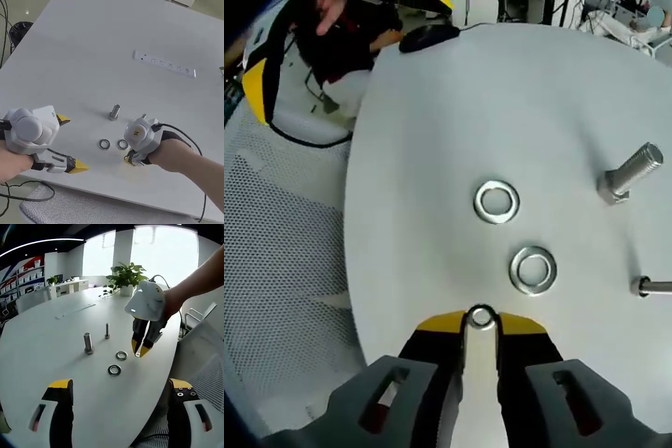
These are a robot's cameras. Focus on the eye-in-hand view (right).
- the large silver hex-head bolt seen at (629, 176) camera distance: 0.09m
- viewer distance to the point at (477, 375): 0.12m
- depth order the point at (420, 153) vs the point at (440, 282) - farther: the point at (420, 153)
